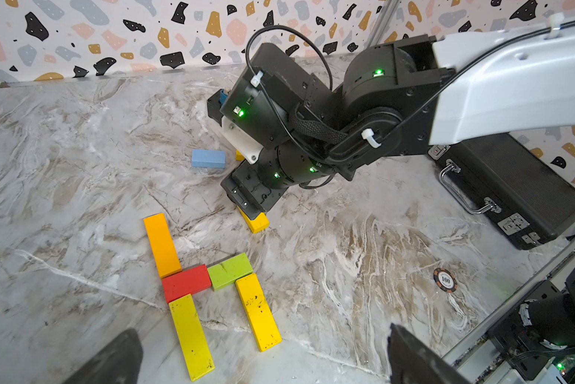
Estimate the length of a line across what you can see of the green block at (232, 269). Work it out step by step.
Actual size ≈ 5.9 cm
Endpoints: (211, 280), (250, 262)
Size in the image = √((250 − 211)² + (280 − 262)²) = 43 px
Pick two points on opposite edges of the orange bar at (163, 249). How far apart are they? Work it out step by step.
Actual size ≈ 9.0 cm
Endpoints: (152, 215), (171, 274)
Size in the image = √((171 − 152)² + (274 − 215)²) = 62 px
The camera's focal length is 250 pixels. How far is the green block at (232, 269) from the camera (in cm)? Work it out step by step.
Depth = focal length × actual size ÷ size in the image = 250 × 5.9 ÷ 43 = 34.3 cm
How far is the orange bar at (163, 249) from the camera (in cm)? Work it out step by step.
Depth = focal length × actual size ÷ size in the image = 250 × 9.0 ÷ 62 = 36.3 cm
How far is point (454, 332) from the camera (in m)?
0.38
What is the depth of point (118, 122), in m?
0.47
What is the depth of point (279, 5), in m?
0.63
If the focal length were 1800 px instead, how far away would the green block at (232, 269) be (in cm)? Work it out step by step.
Depth = focal length × actual size ÷ size in the image = 1800 × 5.9 ÷ 43 = 247.0 cm
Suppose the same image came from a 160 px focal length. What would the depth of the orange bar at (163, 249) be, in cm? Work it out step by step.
Depth = focal length × actual size ÷ size in the image = 160 × 9.0 ÷ 62 = 23.2 cm
